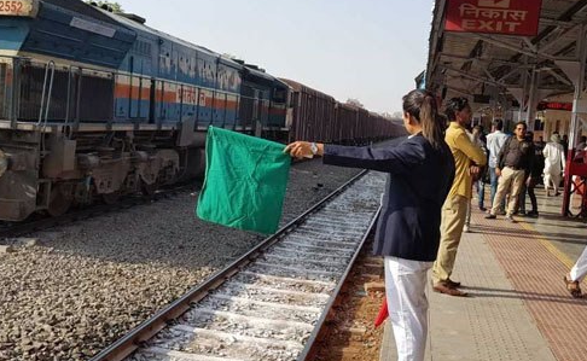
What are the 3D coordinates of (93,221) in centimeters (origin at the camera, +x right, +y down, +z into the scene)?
(-332, 68, 1157)

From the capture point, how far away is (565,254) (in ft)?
34.7

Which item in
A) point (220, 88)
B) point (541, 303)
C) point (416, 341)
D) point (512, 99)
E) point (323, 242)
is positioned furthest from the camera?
point (512, 99)

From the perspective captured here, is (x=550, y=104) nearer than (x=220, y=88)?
No

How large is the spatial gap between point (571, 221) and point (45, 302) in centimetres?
1127

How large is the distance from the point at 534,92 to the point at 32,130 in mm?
16738

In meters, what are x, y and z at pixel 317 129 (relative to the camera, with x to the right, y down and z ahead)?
(1.16, -2.50, 34.84)

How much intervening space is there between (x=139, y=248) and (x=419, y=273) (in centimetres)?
622

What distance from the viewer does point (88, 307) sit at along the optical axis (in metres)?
6.74

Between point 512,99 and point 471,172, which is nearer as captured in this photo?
point 471,172

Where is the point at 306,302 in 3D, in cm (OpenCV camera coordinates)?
(14, 133, 764)

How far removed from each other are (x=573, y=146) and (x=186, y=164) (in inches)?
351

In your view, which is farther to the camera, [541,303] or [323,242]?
[323,242]

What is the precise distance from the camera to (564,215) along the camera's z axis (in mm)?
14962

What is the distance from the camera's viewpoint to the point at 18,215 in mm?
9770

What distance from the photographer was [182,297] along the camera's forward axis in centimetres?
707

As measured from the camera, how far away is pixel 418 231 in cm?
425

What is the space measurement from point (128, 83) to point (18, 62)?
3587 mm

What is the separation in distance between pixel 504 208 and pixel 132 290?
1111 cm

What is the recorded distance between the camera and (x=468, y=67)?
30.4m

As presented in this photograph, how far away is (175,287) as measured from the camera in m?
7.78

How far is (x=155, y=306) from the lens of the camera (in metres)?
7.05

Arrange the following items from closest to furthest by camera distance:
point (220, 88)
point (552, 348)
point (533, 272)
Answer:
point (552, 348) → point (533, 272) → point (220, 88)
